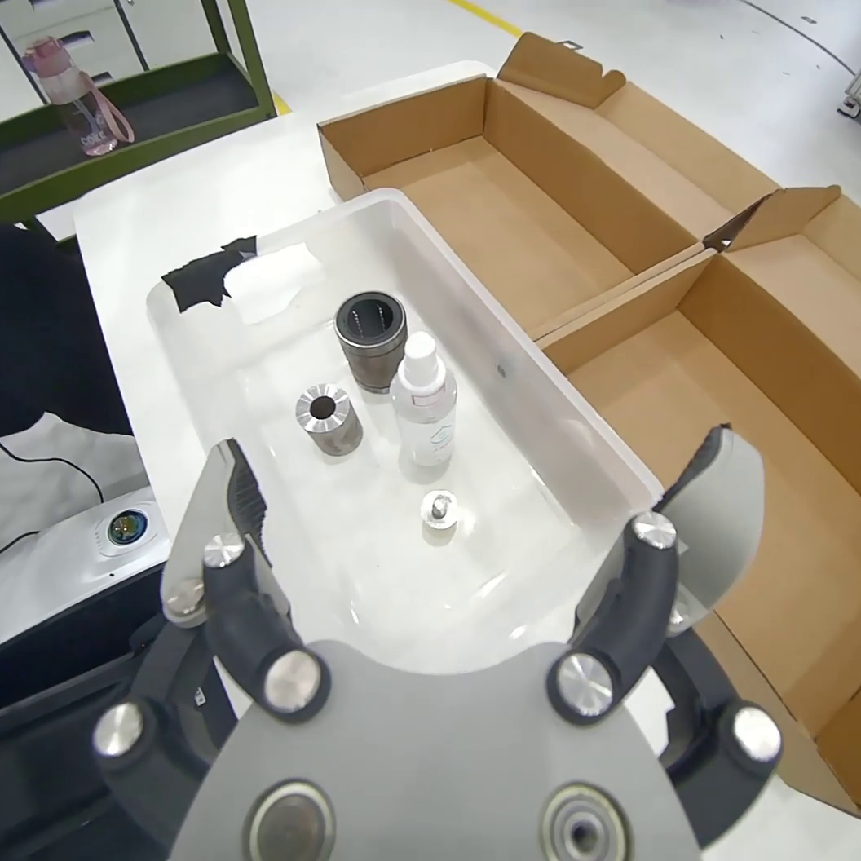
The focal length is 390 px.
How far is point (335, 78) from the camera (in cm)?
161.2
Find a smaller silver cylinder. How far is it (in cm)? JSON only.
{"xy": [326, 413], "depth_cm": 27.7}
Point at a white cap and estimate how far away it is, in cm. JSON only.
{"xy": [421, 348], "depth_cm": 18.5}
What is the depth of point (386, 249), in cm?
33.0
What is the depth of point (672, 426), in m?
0.321
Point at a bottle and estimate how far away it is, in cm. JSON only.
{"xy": [424, 390], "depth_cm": 20.4}
